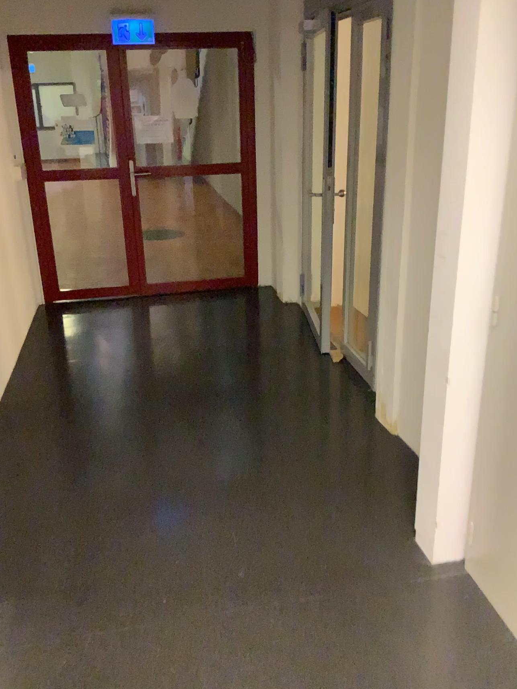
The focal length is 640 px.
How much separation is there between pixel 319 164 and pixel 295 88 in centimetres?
71

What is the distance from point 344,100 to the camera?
149 inches

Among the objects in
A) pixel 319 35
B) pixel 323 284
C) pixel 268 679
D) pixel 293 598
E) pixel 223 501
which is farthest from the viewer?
pixel 323 284

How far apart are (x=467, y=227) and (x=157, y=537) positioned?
159 cm

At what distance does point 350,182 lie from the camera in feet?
12.7

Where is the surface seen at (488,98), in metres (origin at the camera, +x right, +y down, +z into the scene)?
(0.64, -0.69, 1.78)

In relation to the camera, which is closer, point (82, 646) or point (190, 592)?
point (82, 646)

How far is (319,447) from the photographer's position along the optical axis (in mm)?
3119

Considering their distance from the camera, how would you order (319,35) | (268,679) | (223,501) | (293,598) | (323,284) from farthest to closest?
(323,284) > (319,35) > (223,501) > (293,598) > (268,679)

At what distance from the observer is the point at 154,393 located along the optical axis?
12.3ft

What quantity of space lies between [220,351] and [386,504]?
1.93m

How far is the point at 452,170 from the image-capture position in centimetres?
186

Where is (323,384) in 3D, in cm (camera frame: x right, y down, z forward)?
(38, 23, 381)

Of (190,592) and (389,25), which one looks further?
(389,25)

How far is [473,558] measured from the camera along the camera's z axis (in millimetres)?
2168

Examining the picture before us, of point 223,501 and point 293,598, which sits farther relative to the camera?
point 223,501

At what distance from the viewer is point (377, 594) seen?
2.16 metres

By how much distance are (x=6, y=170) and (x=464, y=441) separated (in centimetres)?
324

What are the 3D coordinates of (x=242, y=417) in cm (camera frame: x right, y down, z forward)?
(-9, 39, 344)

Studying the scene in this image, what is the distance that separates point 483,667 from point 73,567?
139 cm

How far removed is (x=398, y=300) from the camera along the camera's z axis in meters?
2.99

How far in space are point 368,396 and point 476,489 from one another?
158 centimetres

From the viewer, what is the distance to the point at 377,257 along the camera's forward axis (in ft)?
12.1
